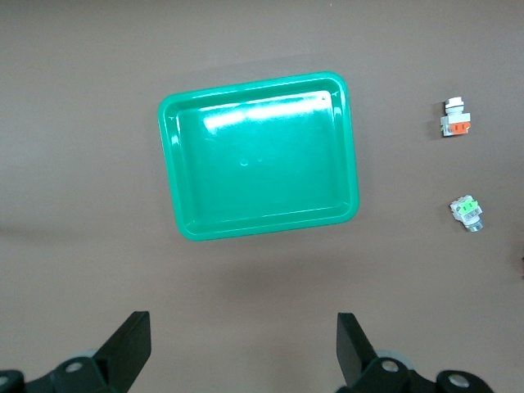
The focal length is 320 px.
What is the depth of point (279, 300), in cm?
62.4
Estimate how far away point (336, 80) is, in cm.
53.5
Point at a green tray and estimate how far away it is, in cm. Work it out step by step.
Position in the image: (258, 155)
Edge pixels: (167, 170), (354, 144)
Apparent span = √((354 - 167)² + (170 - 144)²) = 189 px
True span ≈ 33.2 cm
Depth = focal length × true span / apparent span = 320 × 33.2 / 189 = 56.2 cm
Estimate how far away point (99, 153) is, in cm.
59.2
